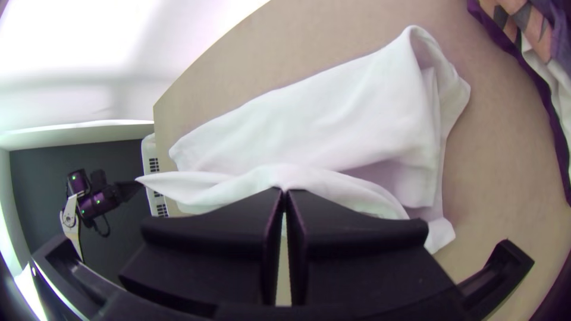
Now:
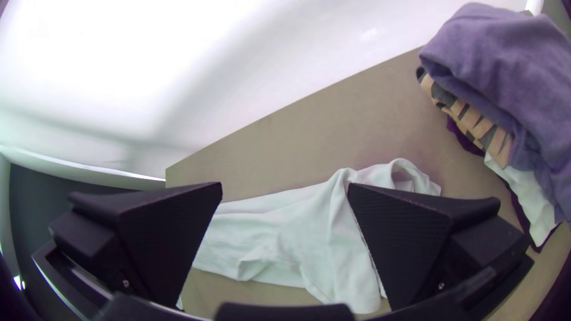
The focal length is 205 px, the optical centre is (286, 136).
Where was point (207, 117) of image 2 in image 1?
[186, 35]
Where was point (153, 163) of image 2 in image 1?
[141, 103]
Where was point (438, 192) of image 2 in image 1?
[468, 92]
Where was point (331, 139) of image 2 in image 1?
[321, 25]
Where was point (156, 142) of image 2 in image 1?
[138, 76]
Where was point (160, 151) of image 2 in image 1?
[144, 86]
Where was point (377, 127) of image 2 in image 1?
[379, 7]
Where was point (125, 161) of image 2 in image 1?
[113, 108]
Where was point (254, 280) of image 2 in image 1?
hidden
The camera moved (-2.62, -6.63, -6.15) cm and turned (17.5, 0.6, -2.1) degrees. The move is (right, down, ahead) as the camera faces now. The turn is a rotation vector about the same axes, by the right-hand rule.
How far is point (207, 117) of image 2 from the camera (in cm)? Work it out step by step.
In image 1: (186, 35)
Lens distortion: too large to triangulate
Depth by eye ≈ 50.2 cm
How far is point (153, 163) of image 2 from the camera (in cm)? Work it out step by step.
In image 1: (141, 103)
Lens distortion: too large to triangulate
Depth by eye ≈ 75.8 cm
